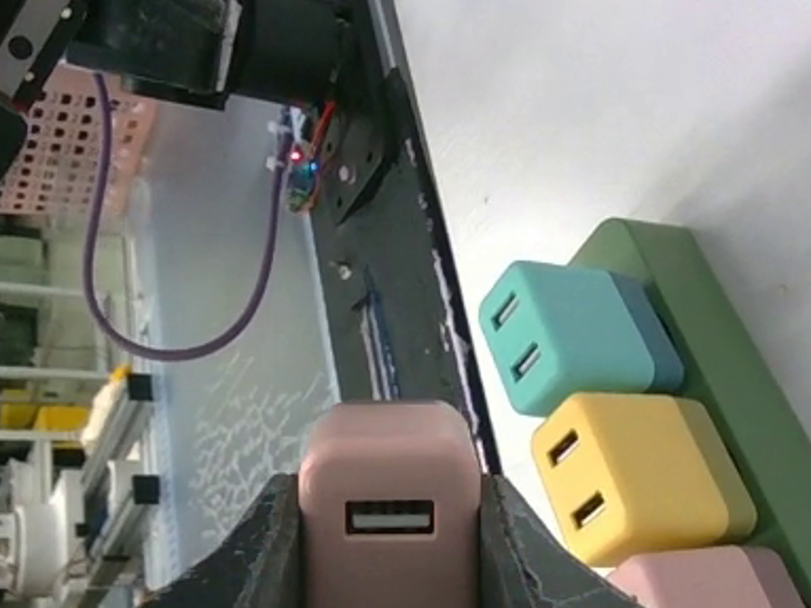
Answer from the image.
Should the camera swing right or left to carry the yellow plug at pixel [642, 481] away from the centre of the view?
left
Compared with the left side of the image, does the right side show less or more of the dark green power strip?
more
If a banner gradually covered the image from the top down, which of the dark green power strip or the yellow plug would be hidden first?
the dark green power strip
